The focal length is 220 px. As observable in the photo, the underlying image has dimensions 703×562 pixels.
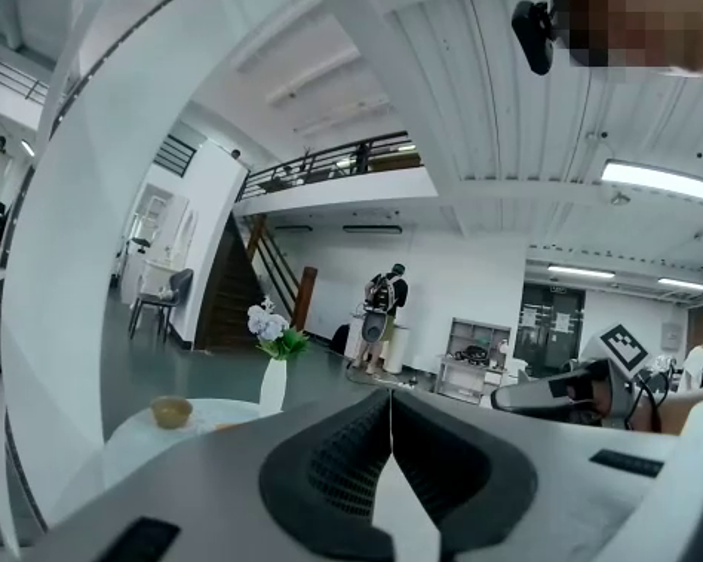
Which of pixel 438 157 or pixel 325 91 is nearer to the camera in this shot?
pixel 438 157

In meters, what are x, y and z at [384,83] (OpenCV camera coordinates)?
(0.187, -1.430, 1.308)

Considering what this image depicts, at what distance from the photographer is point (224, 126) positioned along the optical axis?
182.07 inches

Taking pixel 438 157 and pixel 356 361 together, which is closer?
pixel 438 157

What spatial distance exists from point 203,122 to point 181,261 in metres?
4.030

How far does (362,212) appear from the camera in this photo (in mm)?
3881

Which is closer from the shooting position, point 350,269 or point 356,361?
point 356,361

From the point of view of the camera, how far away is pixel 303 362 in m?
2.921

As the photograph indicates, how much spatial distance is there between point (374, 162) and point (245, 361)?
331.8 cm

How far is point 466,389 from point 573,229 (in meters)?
2.829

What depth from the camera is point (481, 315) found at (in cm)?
287.2

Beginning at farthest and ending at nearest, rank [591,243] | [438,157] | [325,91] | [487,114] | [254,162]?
[254,162] → [325,91] → [591,243] → [438,157] → [487,114]

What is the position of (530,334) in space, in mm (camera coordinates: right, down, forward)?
(4132, 1281, 4171)

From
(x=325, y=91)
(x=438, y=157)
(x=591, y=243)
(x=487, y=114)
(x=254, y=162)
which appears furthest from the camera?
(x=254, y=162)

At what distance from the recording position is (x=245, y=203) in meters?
5.072

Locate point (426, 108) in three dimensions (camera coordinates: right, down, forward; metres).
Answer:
(0.544, -1.375, 1.456)

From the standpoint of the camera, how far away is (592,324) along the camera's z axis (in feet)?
10.924

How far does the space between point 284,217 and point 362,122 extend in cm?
281.0

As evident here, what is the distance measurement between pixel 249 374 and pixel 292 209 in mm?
2914

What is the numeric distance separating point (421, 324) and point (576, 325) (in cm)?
407.7

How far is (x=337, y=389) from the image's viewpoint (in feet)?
7.688

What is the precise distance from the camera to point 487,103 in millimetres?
1280

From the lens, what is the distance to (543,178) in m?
1.728
